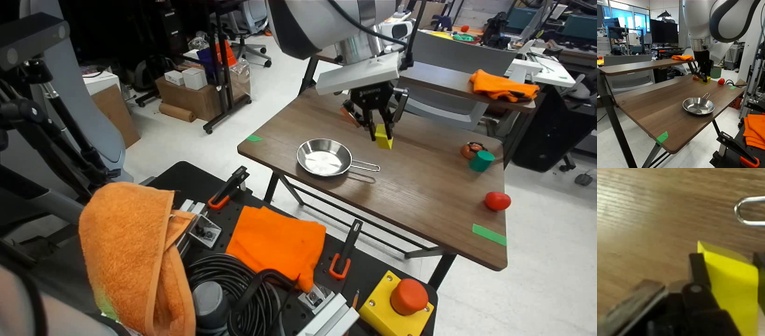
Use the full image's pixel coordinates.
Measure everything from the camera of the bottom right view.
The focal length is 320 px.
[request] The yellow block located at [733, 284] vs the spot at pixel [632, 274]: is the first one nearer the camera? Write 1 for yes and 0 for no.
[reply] 1
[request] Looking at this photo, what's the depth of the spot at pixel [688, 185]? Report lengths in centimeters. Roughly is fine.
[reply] 28 centimeters from the camera.
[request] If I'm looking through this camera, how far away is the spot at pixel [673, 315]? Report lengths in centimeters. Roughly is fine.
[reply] It's about 12 centimeters away.
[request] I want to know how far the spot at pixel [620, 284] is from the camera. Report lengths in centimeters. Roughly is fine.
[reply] Around 35 centimeters.
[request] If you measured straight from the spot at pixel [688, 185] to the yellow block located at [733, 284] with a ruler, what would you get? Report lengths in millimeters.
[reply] About 140 millimeters.
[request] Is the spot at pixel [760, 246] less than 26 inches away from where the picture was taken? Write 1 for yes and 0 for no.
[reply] 1
